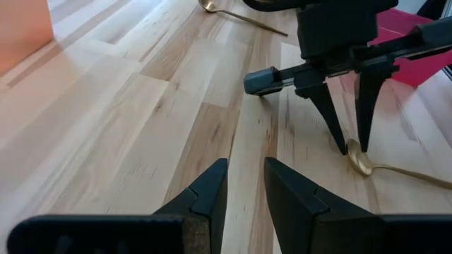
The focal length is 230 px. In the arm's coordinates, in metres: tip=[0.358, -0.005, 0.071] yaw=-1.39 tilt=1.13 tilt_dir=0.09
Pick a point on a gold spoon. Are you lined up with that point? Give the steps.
Gold spoon: at (363, 166)
Spot straight below the gripper: (220, 232)
Error right in the picture ≈ 0.144 m
Error up in the picture ≈ 0.072 m
Picture right, in the arm's axes = (cos(yaw), sin(yaw)) = (cos(-1.39), sin(-1.39)) = (0.180, -0.984)
Picture up, in the arm's axes = (-sin(yaw), cos(yaw)) = (0.984, 0.180)
Move = error right * picture right + error up * picture up = 0.144 * (0.180, -0.984) + 0.072 * (0.984, 0.180) = (0.097, -0.129) m
Goal = tip + move = (0.358, -0.005) + (0.097, -0.129) = (0.455, -0.134) m
Length of the move = sqrt(0.097^2 + (-0.129)^2) = 0.161 m
Lined up (within 0.02 m)? 0.161 >= 0.02, so no
